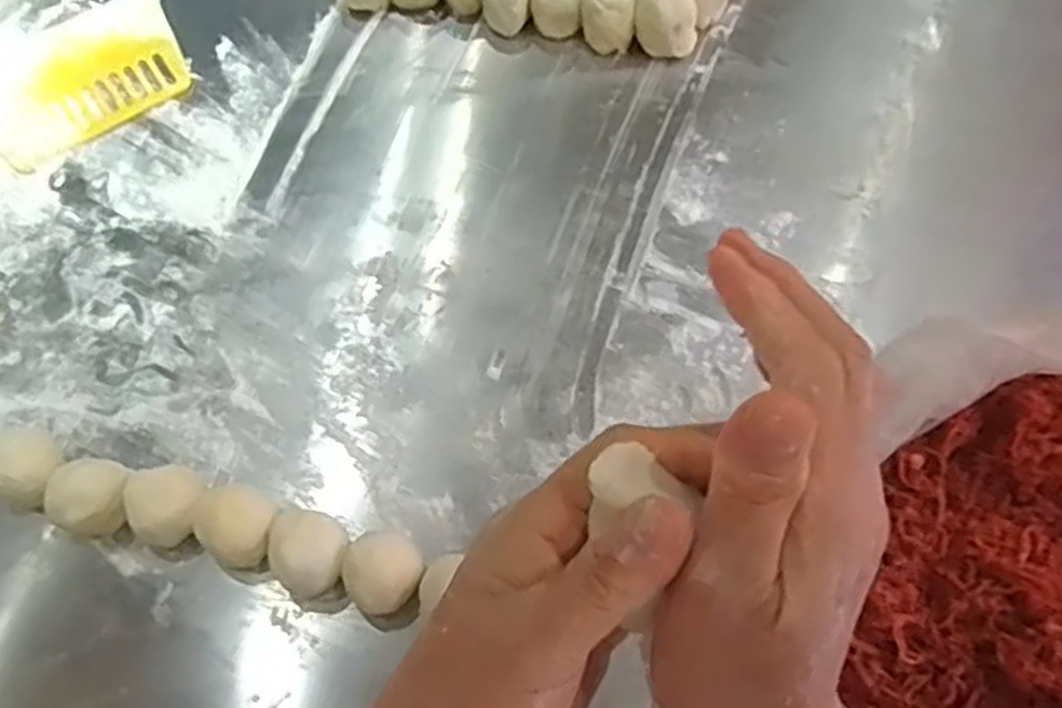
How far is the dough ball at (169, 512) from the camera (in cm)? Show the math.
Edges: (166, 465), (166, 550)
Real size ≈ 5.0 cm
Apparent size = 550 − 465 = 85 px
Focal length ≈ 800 px
Depth = focal length × real size ÷ apparent size = 800 × 5.0 ÷ 85 = 47.1 cm
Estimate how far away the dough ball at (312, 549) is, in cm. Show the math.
Edges: (304, 509), (304, 602)
Real size ≈ 5.4 cm
Apparent size = 602 − 509 = 93 px
Depth = focal length × real size ÷ apparent size = 800 × 5.4 ÷ 93 = 46.5 cm
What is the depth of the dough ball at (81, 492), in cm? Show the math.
Edges: (43, 497), (122, 497)
Real size ≈ 4.7 cm
Apparent size = 122 − 43 = 79 px
Depth = focal length × real size ÷ apparent size = 800 × 4.7 ÷ 79 = 47.6 cm
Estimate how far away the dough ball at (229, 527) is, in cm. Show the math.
Edges: (235, 484), (235, 570)
Real size ≈ 5.0 cm
Apparent size = 570 − 484 = 86 px
Depth = focal length × real size ÷ apparent size = 800 × 5.0 ÷ 86 = 46.5 cm
